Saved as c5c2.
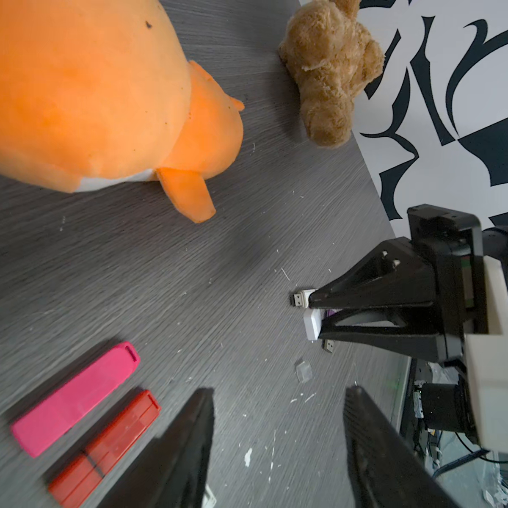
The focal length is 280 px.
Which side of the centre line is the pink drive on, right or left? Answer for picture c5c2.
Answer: Left.
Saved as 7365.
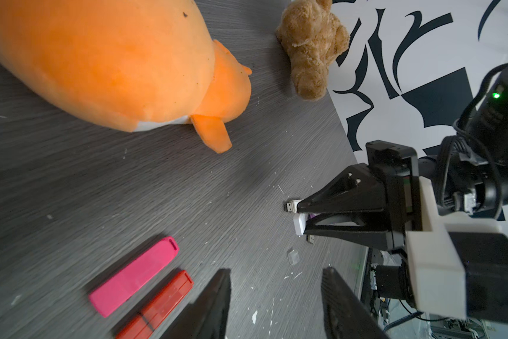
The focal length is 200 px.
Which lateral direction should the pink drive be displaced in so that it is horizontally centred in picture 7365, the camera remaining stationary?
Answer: Right.
